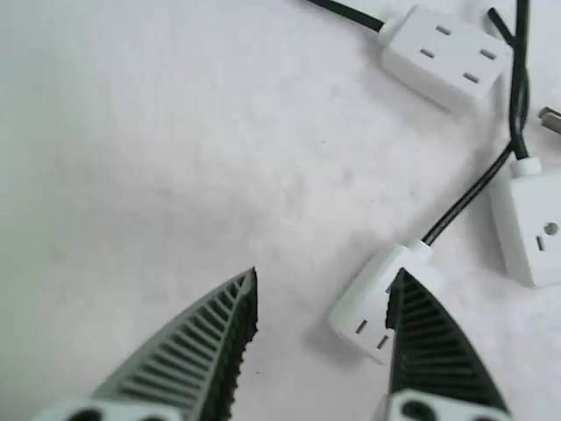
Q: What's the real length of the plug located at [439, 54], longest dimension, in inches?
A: 2.2 in
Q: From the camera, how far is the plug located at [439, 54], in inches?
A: 6.8 in
